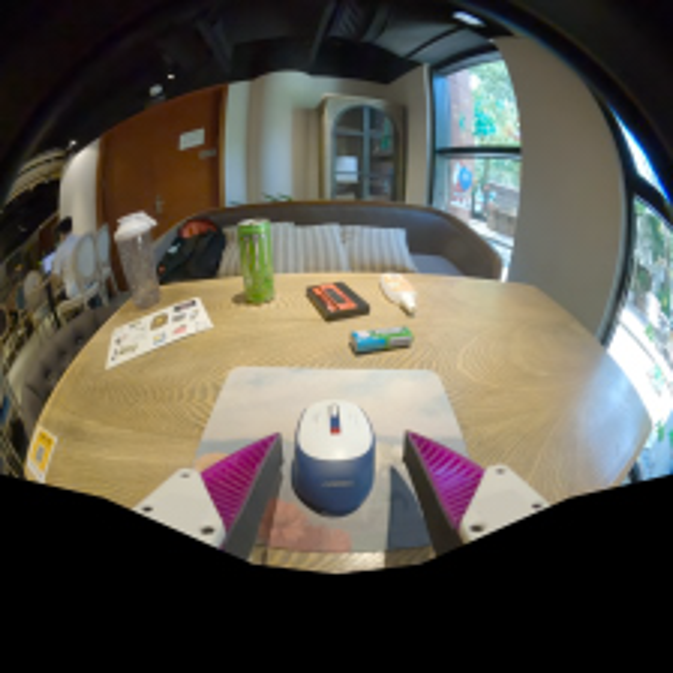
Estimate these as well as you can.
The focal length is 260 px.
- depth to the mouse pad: 27.3 cm
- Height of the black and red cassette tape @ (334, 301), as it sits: 1.5 cm
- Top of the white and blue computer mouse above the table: 4.6 cm
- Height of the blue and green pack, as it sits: 2.3 cm
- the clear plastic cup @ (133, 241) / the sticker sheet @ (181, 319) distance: 21.3 cm
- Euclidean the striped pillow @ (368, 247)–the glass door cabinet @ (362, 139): 176.0 cm
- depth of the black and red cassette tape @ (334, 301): 45.4 cm
